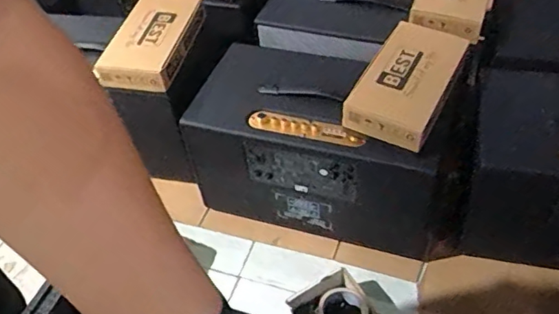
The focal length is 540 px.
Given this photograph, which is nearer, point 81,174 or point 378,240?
point 81,174

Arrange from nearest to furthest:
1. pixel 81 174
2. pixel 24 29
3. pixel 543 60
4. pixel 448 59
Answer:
pixel 24 29 → pixel 81 174 → pixel 448 59 → pixel 543 60

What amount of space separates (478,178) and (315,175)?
289mm

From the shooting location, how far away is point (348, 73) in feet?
3.492

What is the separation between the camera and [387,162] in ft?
3.107

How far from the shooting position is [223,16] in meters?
1.295

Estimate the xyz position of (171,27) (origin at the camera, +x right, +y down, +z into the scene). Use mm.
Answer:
(-231, -276, 1141)

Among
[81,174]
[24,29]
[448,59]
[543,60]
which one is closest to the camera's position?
[24,29]

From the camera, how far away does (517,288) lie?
1019mm

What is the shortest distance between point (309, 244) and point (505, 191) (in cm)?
42.2

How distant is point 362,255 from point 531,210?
341 millimetres

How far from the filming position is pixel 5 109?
0.820 ft

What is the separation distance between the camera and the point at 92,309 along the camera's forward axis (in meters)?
0.292

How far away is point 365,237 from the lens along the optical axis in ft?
3.558

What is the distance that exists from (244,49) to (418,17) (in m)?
0.383

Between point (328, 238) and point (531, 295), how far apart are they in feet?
1.320

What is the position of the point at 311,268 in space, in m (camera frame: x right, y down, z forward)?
(0.068, 0.238, 1.139)

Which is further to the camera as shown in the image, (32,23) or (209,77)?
(209,77)

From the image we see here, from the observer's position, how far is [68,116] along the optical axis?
26.3 cm

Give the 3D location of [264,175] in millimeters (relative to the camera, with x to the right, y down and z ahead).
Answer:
(-31, 38, 1077)

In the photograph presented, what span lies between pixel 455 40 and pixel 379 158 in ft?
0.952

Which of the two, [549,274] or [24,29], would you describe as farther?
[549,274]

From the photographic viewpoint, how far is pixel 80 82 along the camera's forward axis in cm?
26.7
